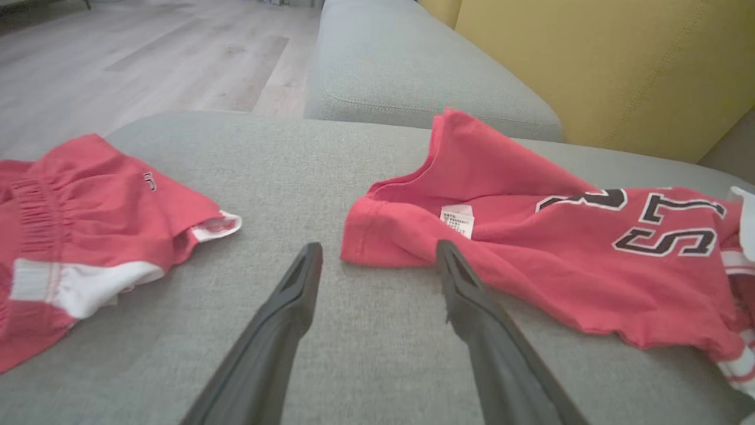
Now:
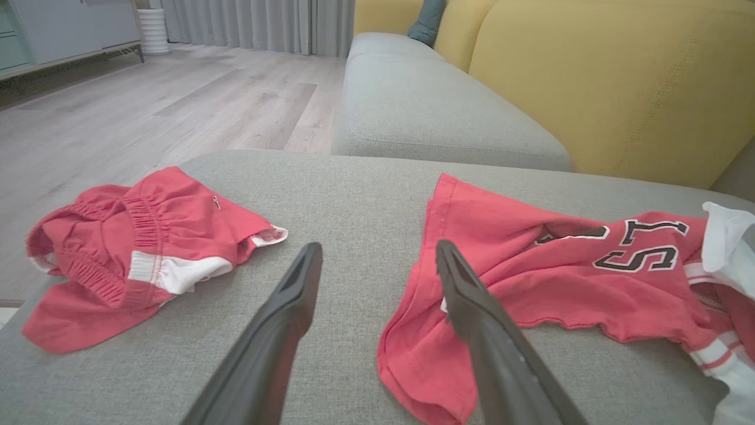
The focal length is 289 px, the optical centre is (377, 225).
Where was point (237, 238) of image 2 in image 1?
[172, 230]
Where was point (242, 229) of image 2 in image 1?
[180, 218]
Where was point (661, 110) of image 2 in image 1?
[663, 77]
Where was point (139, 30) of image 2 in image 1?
out of view
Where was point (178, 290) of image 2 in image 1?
[83, 312]
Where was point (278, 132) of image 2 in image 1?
[246, 91]
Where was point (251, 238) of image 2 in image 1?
[192, 230]
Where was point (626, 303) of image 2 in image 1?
[644, 303]
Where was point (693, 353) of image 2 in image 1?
[723, 363]
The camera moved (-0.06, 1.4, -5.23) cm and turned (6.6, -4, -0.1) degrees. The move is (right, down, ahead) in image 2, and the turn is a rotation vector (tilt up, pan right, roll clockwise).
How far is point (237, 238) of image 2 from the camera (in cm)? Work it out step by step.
Match in image 1: (172, 230)
Lens distortion: small
Corrected for the turn = (172, 230) rotated by (-6.6, 4, 0.1) degrees = (199, 262)
Parallax in x = 199 − 237 = -38 px
Pixels from centre = 199 − 377 = -178 px
Depth = (focal length × move right − pixels from centre × move ahead) ÷ parallax = (289 × (-0.06) − (-178) × (-5.23)) ÷ (-38) = (-17.34 − 930.94) ÷ (-38) = -948.28 ÷ (-38) = 25.0 cm
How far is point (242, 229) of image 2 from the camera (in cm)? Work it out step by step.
Match in image 1: (180, 218)
Lens distortion: small
Corrected for the turn = (180, 218) rotated by (-6.6, 4, 0.1) degrees = (208, 251)
Parallax in x = 208 − 242 = -34 px
Pixels from centre = 208 − 377 = -169 px
Depth = (focal length × move right − pixels from centre × move ahead) ÷ parallax = (289 × (-0.06) − (-169) × (-5.23)) ÷ (-34) = (-17.34 − 883.87) ÷ (-34) = -901.21 ÷ (-34) = 26.5 cm
